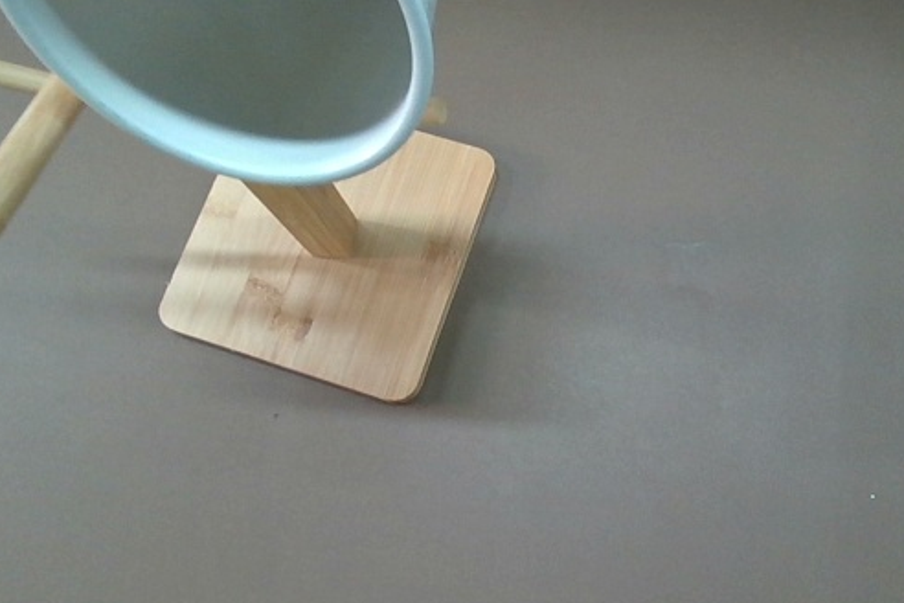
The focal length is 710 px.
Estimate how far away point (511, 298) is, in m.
0.415
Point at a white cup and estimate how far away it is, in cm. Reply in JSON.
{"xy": [256, 43], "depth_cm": 20.0}
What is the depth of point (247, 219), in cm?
42.4
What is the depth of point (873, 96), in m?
0.433
